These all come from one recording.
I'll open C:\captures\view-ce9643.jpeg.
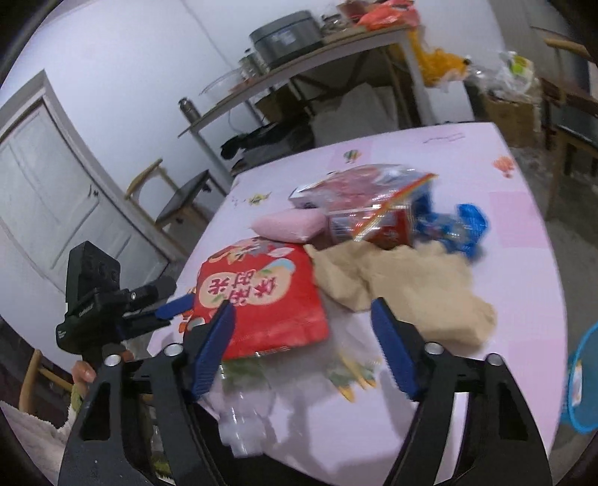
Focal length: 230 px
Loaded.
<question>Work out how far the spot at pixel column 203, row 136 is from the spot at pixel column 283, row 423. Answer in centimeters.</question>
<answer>167.4</answer>
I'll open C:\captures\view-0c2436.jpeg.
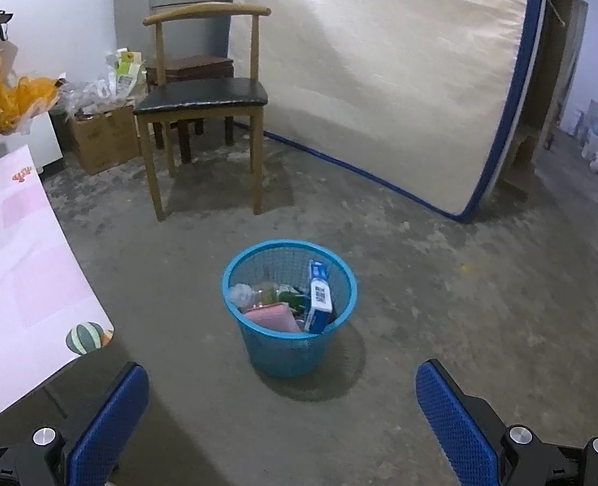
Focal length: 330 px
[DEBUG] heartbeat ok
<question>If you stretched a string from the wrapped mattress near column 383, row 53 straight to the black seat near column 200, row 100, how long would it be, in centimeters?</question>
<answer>73.6</answer>
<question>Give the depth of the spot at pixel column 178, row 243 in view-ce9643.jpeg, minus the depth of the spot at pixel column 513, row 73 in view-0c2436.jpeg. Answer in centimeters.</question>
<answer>57.1</answer>
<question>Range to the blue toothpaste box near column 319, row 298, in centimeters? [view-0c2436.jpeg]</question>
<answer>53.9</answer>
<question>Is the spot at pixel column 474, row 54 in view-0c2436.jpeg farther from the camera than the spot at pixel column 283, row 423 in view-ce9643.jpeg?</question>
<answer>yes</answer>
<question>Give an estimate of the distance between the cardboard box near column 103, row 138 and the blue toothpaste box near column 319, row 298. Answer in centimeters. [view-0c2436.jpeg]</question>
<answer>133.6</answer>
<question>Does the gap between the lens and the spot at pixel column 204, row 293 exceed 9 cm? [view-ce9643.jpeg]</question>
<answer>yes</answer>
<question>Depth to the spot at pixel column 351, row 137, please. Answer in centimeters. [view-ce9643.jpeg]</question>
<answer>118.8</answer>
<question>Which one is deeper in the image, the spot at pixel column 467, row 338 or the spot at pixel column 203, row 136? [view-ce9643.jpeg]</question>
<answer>spot at pixel column 203, row 136</answer>
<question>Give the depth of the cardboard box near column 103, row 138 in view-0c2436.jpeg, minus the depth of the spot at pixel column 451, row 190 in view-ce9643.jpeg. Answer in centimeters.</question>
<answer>103.6</answer>
